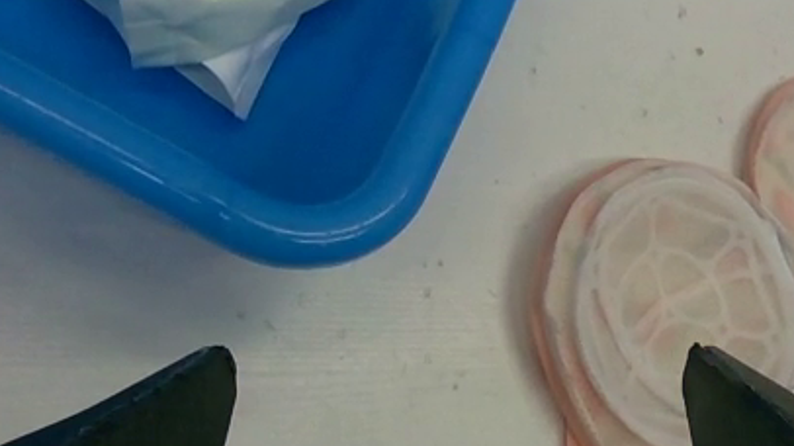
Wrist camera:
### Could you work out how far sideways the hand needs to shift to line up with the blue tub at <460, 85> in mm?
left: 8 mm

### How far does the blue tub at <460, 85> lie from the point of view of this shot in mm?
252 mm

